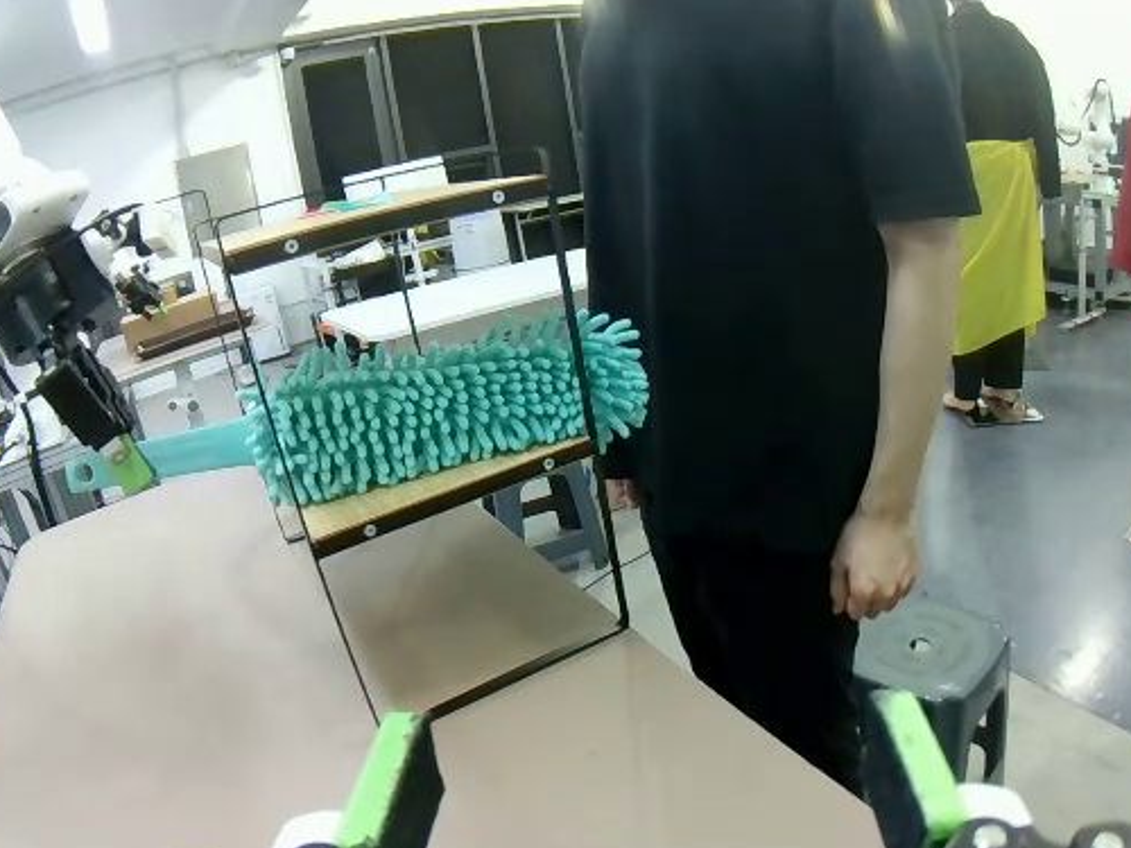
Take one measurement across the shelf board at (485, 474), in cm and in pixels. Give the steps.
Physical span ≈ 20.3 cm
Edges: (307, 534), (588, 440)
Apparent span = sqrt((588 - 307)^2 + (534 - 440)^2) = 296 px
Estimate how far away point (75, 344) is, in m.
0.445
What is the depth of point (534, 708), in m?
0.556
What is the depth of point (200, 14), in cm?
383.2
